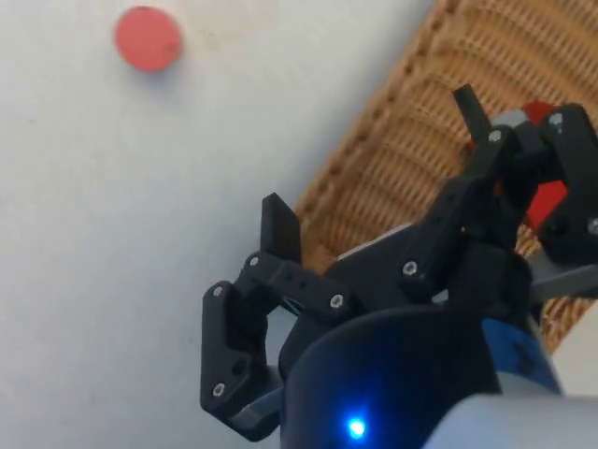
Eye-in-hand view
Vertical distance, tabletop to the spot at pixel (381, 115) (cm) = 5.6
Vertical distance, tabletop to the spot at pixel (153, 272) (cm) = 0.0
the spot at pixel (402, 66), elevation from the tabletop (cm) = 5.7
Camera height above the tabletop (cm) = 34.7
